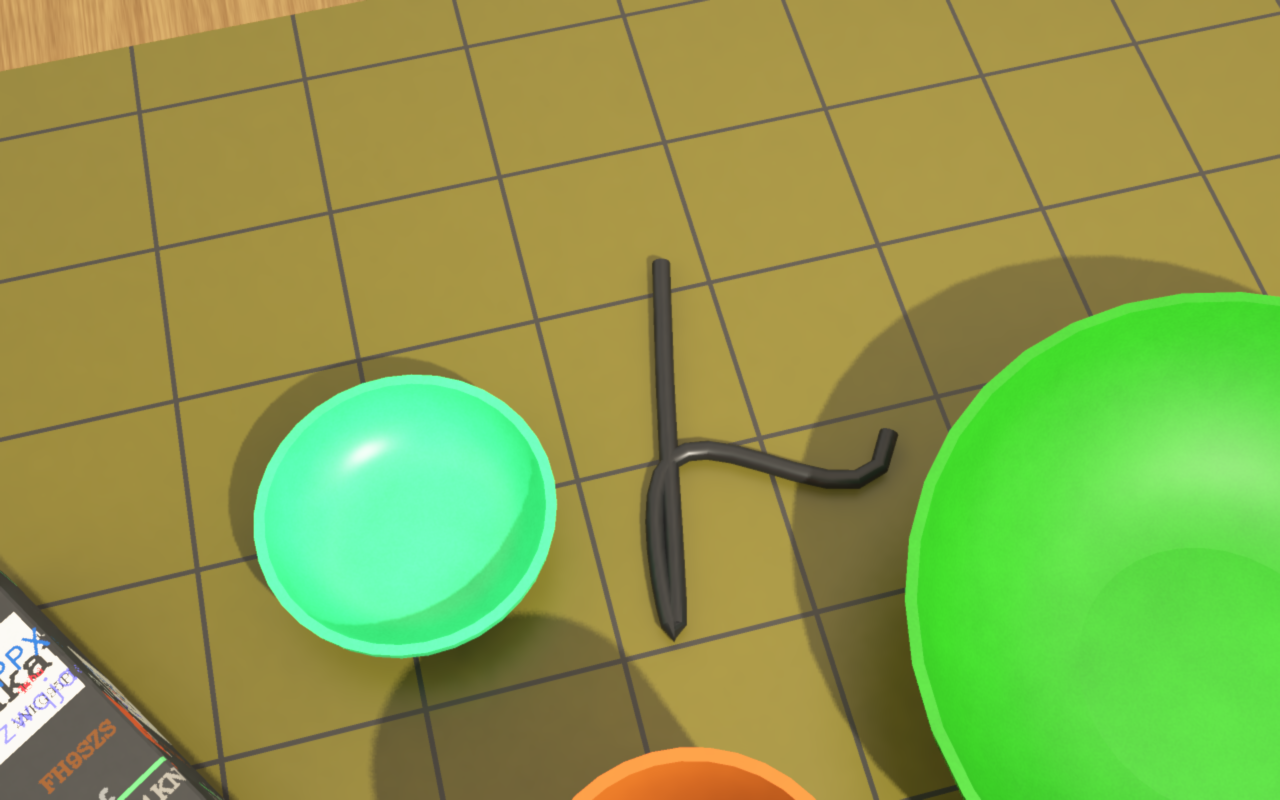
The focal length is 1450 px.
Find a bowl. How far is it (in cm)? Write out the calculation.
Position in the image: (405, 516)
Endpoints: (254, 516), (555, 516)
Size in pixels = 555 − 254 = 301 px
Actual size ≈ 8.6 cm
Distance = focal length × actual size ÷ size in pixels = 1450 × 8.6 ÷ 301 = 41.4 cm
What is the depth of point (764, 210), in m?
0.488
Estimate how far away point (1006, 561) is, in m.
0.418
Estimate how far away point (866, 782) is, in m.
0.404
